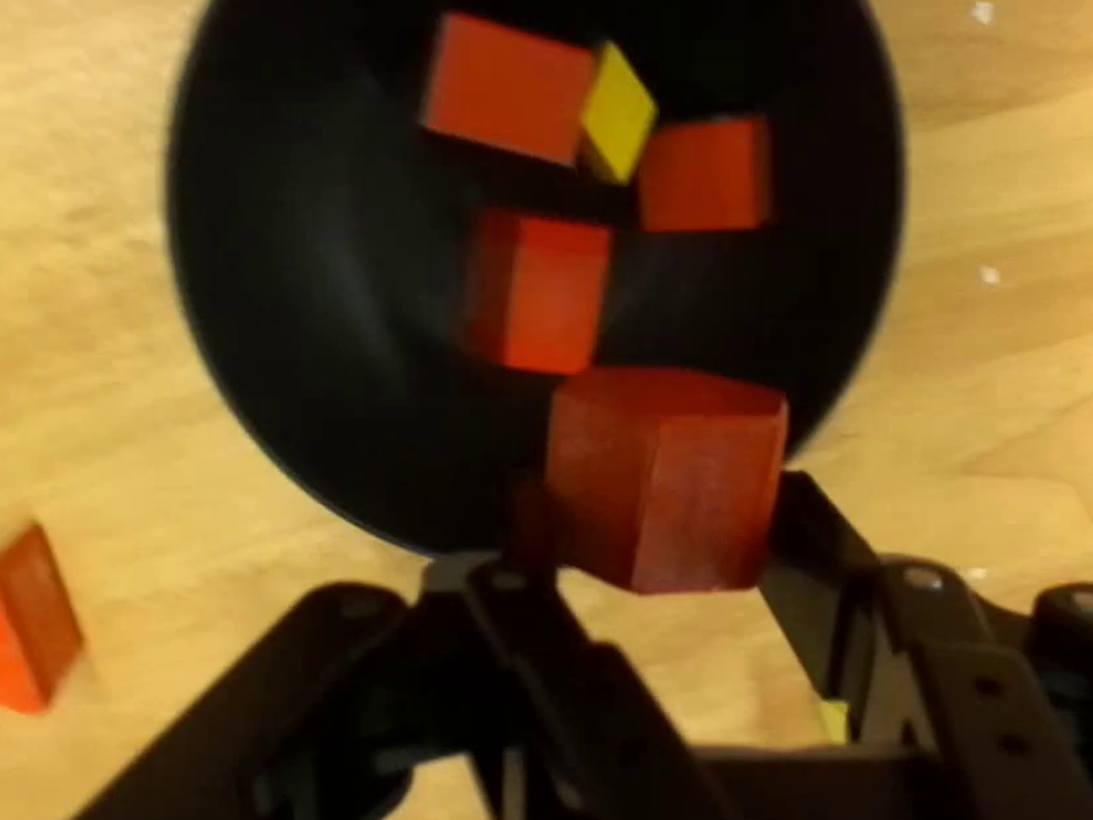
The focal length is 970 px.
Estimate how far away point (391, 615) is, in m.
0.117
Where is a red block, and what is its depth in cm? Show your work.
Position in the image: (664, 465)
Edge pixels: (546, 467), (775, 494)
Size in pixels = sqrt((775 - 546)^2 + (494 - 467)^2) = 231 px
Physical size ≈ 3.6 cm
Depth = focal length * physical size / size in pixels = 970 * 3.6 / 231 = 15.1 cm
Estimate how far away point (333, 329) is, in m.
0.276
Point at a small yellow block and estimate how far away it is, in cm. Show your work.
Position in the image: (616, 119)
Edge pixels: (585, 105), (653, 123)
Size in pixels = sqrt((653 - 585)^2 + (123 - 105)^2) = 70 px
Physical size ≈ 1.9 cm
Depth = focal length * physical size / size in pixels = 970 * 1.9 / 70 = 26.3 cm
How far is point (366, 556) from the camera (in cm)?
32.0
